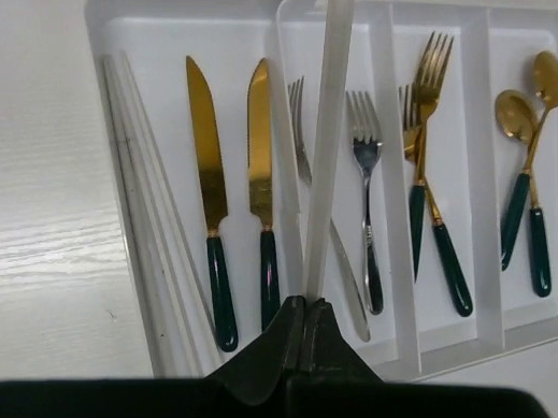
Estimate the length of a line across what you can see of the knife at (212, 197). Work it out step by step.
Actual span ≈ 18.8 cm
Edges: (198, 67), (230, 351)
Apparent span = √((230 − 198)² + (351 − 67)²) = 286 px
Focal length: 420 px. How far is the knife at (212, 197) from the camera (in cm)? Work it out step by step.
Distance = focal length × actual span ÷ apparent span = 420 × 18.8 ÷ 286 = 27.6 cm
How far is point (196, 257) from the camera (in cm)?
28.4
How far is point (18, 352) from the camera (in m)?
0.26
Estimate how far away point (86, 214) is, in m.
0.26
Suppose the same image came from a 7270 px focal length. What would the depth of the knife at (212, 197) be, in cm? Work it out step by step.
Distance = focal length × actual span ÷ apparent span = 7270 × 18.8 ÷ 286 = 477.9 cm
